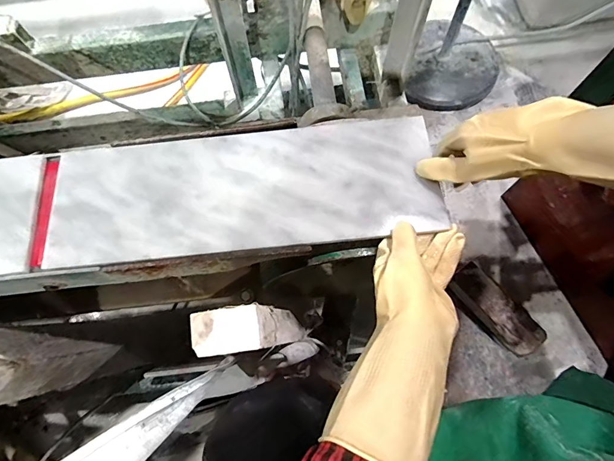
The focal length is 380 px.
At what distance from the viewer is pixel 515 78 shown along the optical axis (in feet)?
4.81

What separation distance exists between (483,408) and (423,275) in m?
0.15

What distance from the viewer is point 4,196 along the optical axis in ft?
1.49

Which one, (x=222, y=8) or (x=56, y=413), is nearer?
(x=222, y=8)

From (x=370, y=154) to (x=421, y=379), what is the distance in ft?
0.83

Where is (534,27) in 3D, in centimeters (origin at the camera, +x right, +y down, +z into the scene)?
(92.6, -82.4, 155.4)

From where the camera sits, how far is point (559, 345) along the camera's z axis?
109.3 centimetres

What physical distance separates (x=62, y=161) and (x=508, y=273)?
1210 mm

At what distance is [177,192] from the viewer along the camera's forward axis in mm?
447

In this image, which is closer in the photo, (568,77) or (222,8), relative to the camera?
(222,8)

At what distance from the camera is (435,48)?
1442mm

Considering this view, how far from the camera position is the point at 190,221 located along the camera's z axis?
432mm

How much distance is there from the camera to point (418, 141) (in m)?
0.46

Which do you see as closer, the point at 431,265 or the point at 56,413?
the point at 431,265

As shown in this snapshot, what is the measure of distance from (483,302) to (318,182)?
828 mm

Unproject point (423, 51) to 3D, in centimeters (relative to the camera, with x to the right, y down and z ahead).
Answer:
(44.2, -67.9, 144.6)

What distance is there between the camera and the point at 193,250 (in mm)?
419

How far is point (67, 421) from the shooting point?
103.5 centimetres

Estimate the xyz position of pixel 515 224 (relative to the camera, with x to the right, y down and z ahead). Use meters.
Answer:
(0.670, -0.020, 1.226)

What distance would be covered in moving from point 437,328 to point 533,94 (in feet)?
4.80

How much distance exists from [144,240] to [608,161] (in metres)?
0.44

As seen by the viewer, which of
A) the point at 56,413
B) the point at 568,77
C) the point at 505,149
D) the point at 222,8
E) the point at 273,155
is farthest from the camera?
the point at 568,77

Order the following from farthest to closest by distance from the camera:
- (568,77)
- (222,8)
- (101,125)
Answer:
1. (568,77)
2. (101,125)
3. (222,8)
